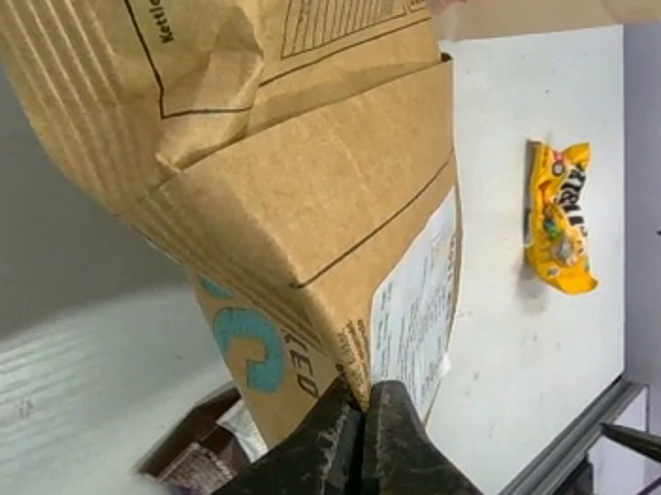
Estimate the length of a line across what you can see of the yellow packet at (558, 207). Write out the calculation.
Actual span ≈ 10.8 cm
Opposite edges: (556, 152), (562, 291)
Span in pixels = √((562 − 556)² + (291 − 152)²) = 139 px
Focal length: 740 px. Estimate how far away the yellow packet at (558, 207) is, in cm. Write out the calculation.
Distance = focal length × actual span ÷ span in pixels = 740 × 10.8 ÷ 139 = 57.5 cm
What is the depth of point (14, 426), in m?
0.252
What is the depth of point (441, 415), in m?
0.495
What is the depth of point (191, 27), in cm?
11.5
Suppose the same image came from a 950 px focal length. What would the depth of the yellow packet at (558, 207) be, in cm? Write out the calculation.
Distance = focal length × actual span ÷ span in pixels = 950 × 10.8 ÷ 139 = 73.8 cm
